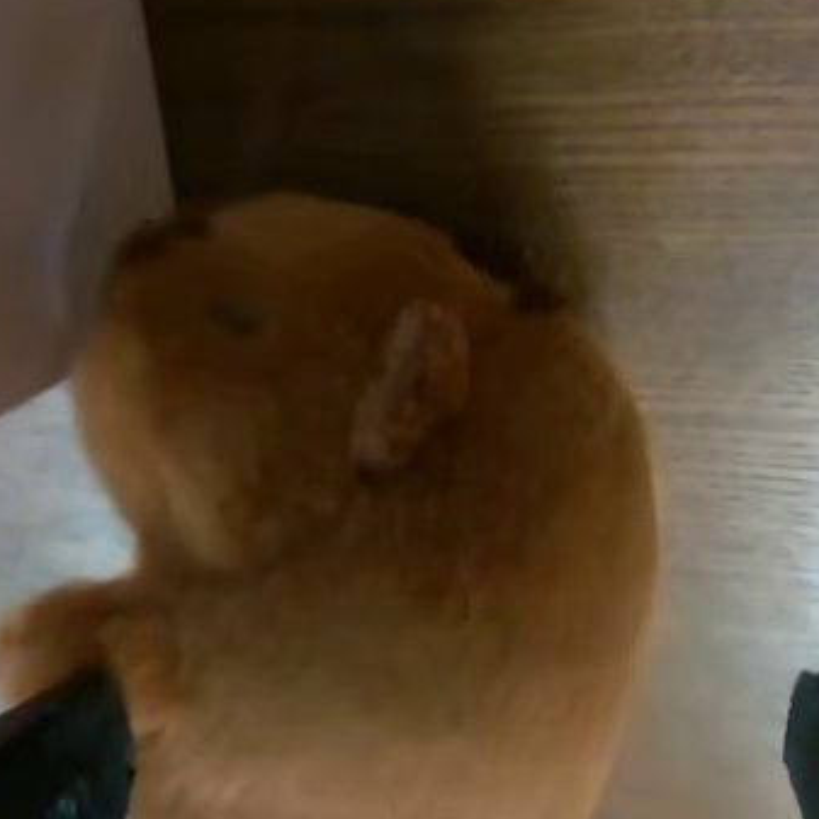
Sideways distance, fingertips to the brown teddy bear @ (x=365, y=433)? left 1.2 cm
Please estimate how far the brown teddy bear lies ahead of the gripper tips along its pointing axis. approx. 1.3 cm
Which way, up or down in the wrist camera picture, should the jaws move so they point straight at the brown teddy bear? up
